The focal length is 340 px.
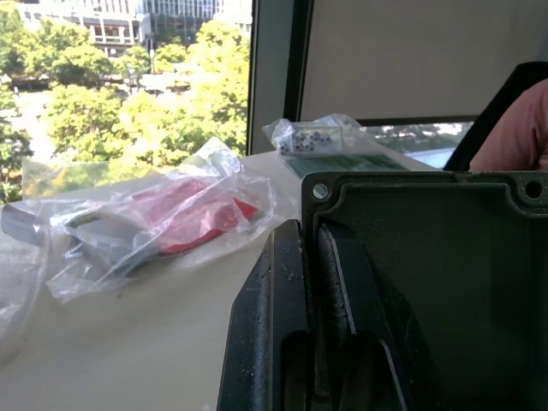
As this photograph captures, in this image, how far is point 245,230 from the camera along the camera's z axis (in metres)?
0.335

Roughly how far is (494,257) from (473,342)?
0.028 m

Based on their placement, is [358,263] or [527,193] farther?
[527,193]

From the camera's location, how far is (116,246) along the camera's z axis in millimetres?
270

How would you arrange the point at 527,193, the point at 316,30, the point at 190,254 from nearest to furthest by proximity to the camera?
the point at 527,193 → the point at 190,254 → the point at 316,30

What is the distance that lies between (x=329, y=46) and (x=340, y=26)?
0.053 m

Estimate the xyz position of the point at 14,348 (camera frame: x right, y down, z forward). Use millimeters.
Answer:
(-160, 90, 205)

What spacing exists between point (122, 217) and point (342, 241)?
10.57 inches

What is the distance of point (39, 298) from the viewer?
0.751 feet

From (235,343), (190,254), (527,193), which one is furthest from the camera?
(190,254)

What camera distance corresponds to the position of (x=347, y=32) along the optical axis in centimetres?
81.9

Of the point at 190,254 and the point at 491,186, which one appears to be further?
the point at 190,254

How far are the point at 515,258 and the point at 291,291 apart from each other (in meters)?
0.082

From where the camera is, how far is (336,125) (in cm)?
57.5

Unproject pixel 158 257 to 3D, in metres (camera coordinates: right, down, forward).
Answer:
(-0.098, 0.046, 0.286)

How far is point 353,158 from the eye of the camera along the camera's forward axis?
0.554 m

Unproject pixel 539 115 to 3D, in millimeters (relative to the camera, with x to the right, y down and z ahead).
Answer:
(584, -194, 727)

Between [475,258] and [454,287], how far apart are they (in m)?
0.011

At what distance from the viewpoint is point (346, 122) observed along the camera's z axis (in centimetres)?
60.6

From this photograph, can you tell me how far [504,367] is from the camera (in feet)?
0.344

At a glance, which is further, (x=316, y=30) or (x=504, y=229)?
(x=316, y=30)

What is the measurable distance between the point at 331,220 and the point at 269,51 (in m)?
0.824

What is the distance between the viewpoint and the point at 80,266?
0.254 metres
